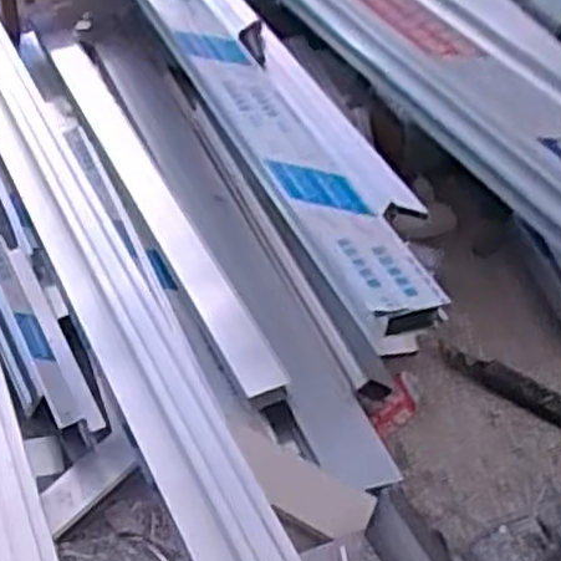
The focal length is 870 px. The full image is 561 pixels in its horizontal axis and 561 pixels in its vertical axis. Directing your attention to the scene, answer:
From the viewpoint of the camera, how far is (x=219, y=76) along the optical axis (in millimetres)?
862

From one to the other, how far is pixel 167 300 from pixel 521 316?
1.211 feet

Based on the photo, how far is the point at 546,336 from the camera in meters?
0.927

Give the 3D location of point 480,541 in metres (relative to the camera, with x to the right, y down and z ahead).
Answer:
(0.152, 0.201, 0.674)

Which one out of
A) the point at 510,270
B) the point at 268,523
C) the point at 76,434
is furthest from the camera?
the point at 510,270

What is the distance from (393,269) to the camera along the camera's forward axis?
67.8cm

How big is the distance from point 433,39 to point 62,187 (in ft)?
1.404

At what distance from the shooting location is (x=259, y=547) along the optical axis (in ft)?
1.960

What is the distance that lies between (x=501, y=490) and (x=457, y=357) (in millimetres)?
145

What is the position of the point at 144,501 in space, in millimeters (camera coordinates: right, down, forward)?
(-121, 198, 756)

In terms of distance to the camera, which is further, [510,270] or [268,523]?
[510,270]

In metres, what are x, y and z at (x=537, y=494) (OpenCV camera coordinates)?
(0.229, 0.194, 0.802)

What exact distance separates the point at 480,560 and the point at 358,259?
0.246 m

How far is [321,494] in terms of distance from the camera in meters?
0.704

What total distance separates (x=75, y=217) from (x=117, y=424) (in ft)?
0.967

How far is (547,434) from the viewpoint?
85.5 centimetres

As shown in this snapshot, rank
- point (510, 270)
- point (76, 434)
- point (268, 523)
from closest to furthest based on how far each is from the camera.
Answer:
point (268, 523) → point (76, 434) → point (510, 270)

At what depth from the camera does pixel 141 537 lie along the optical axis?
0.730 meters

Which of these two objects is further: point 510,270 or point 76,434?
point 510,270

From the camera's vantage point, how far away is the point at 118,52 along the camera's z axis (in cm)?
125.1

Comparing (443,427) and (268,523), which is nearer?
(268,523)

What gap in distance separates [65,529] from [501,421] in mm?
426

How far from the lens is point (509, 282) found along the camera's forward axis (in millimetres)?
978
